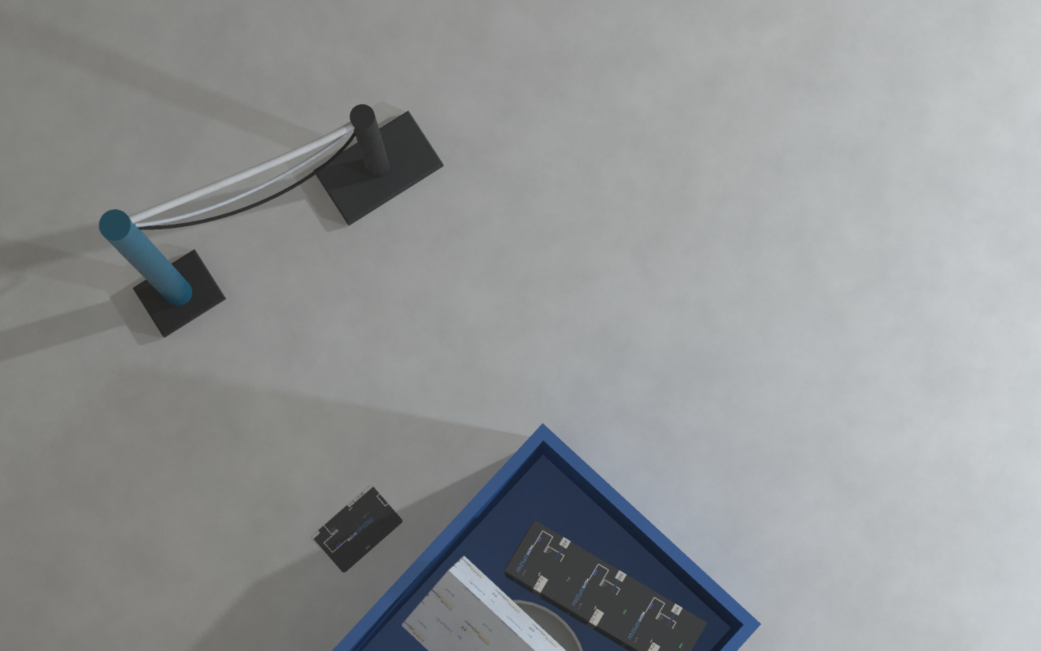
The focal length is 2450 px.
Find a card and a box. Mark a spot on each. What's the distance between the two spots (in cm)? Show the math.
Card: pixel (357, 528), depth ~ 265.9 cm
Box: pixel (600, 594), depth ~ 248.0 cm
Difference across the image ~ 26.3 cm
Depth difference = 265.9 - 248.0 = 17.9 cm
Distance = sqrt(difference across the image**2 + depth difference**2) = sqrt(26.3**2 + 17.9**2) = 31.8 cm
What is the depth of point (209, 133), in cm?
272.2
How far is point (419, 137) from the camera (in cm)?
270.5
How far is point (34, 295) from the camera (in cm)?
269.8
